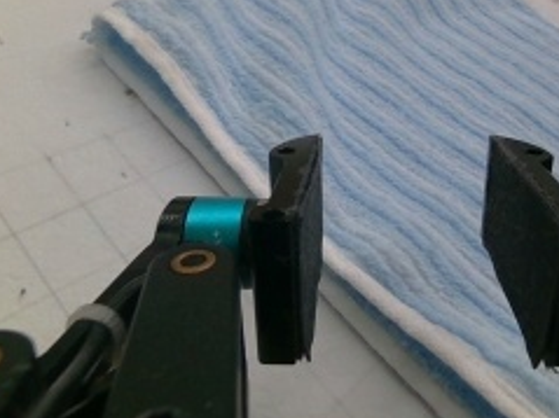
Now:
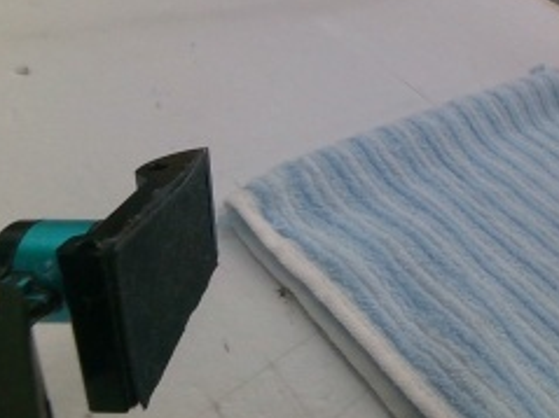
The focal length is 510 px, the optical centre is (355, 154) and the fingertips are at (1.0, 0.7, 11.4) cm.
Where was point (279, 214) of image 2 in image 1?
[143, 13]
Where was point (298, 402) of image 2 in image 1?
[124, 160]
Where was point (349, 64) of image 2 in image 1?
out of view
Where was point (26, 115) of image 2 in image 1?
out of view
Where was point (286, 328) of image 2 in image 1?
[125, 115]
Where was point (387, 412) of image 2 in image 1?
[203, 170]
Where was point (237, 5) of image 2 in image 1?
out of view
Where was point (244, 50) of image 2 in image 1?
out of view
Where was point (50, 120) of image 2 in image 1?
out of view
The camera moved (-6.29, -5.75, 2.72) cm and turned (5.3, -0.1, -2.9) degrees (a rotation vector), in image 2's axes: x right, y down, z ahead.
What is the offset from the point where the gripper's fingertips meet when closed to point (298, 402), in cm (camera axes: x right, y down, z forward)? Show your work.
Match in image 1: (124, 160)
Lens distortion: small
With the camera's turn undone = (124, 160) rotated by (-5.3, 0.1, 2.9) degrees = (123, 196)
Disparity in y = 196 - 402 = -206 px
Pixels from centre = 196 - 154 = 42 px
Depth = (focal length * move down - pixels from centre * move ahead) / disparity = (510 * (-5.75) - 42 * 2.72) / (-206) = (-2932.5 - 114.24) / (-206) = -3046.74 / (-206) = 14.8 cm
Right of the camera = (x - centre x) * depth / focal length = (298 - 355) * 14.8 / 510 = -1.7 cm
Down from the camera = (y - centre y) * depth / focal length = (402 - 154) * 14.8 / 510 = 7.2 cm
Offset = (right, down, depth) - fingertips = (-1.7, 7.2, 14.8) - (1.0, 0.7, 11.4) = (-2.7, 6.5, 3.4) cm
Would closing now pinch that exact spot? no
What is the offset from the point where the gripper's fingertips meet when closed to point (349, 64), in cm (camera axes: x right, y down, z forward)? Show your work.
Match in image 1: out of view, so can't triangulate
Estimated depth: about 31.6 cm
Right of the camera = (x - centre x) * depth / focal length = (349 - 355) * 31.6 / 510 = -0.4 cm
Down from the camera = (y - centre y) * depth / focal length = (64 - 154) * 31.6 / 510 = -5.6 cm
Offset = (right, down, depth) - fingertips = (-0.4, -5.6, 31.6) - (1.0, 0.7, 11.4) = (-1.4, -6.3, 20.2) cm
Would closing now pinch that exact spot? no
